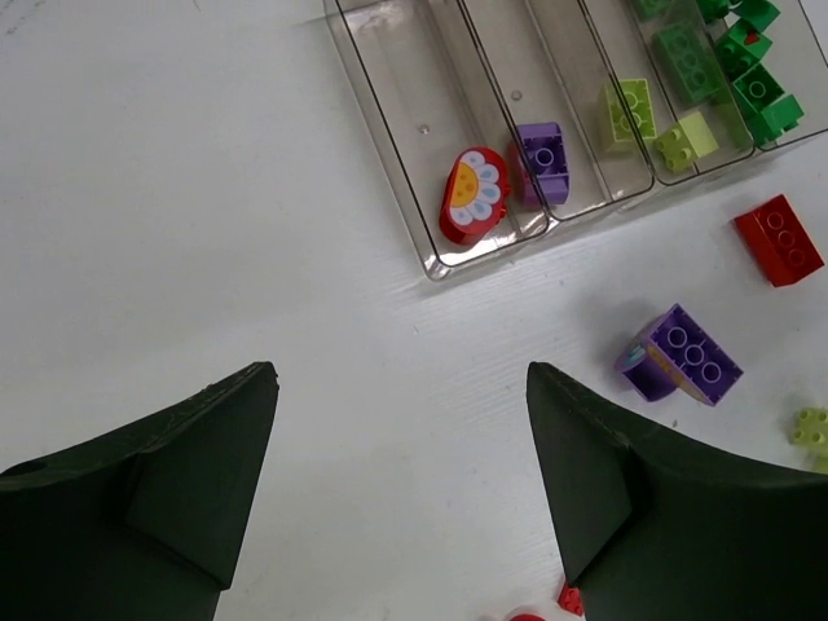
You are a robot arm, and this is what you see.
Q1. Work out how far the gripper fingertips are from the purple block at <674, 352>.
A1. 25.5 cm

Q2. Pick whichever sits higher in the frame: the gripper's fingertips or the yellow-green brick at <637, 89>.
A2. the yellow-green brick at <637, 89>

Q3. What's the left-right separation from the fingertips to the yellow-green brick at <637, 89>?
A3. 17.4 cm to the right

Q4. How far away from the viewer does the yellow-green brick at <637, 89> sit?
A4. 38.2 cm

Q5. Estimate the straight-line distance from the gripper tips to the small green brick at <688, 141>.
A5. 33.4 cm

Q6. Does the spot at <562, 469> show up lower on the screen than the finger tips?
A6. yes

